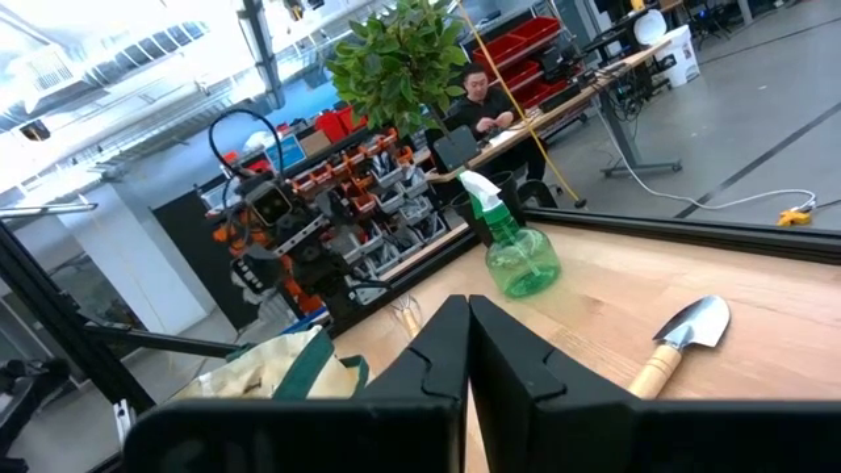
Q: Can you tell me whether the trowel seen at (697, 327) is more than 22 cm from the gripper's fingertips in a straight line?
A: yep
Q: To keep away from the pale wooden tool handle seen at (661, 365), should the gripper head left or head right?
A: left
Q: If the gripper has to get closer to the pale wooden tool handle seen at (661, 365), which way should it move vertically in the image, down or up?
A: down
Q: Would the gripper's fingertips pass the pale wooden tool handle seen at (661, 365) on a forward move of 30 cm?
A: yep
